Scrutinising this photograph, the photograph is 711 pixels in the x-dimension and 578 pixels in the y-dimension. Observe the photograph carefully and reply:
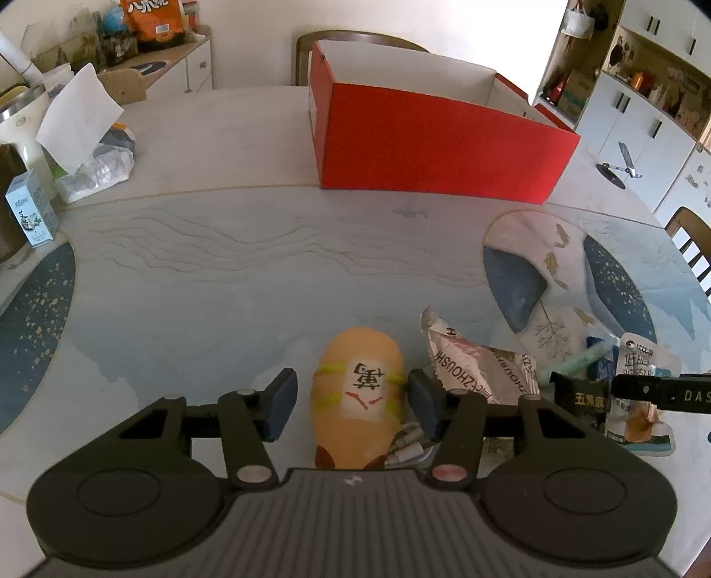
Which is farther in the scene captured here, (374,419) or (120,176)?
(120,176)

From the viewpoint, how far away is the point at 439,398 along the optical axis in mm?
106

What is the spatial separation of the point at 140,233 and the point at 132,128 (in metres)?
0.265

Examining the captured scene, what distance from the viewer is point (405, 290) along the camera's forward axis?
0.245 m

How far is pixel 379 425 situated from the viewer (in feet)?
0.432

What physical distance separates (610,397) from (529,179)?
0.824 feet

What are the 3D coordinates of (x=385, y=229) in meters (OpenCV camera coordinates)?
(0.029, -0.058, 0.282)

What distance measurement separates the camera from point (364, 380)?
139 mm

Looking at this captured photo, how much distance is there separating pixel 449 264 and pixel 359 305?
9.1 cm

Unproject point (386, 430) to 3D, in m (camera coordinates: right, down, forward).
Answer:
(0.014, 0.057, 0.133)

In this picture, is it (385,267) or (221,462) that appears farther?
(385,267)

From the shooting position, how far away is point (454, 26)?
849mm

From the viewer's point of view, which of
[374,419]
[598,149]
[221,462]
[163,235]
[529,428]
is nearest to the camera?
[529,428]

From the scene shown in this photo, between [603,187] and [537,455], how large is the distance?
629 mm

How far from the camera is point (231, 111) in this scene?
40.1 cm

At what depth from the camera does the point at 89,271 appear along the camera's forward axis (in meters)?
0.214

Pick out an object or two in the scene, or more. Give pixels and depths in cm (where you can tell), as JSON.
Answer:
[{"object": "phone stand", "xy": [618, 168]}, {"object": "small carton", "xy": [31, 208]}, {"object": "open red box", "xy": [436, 146], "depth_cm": 27.7}, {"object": "tissue pack", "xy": [85, 133]}, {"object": "white cable", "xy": [409, 449]}, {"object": "chair", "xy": [693, 240]}]

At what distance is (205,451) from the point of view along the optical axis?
15.6cm
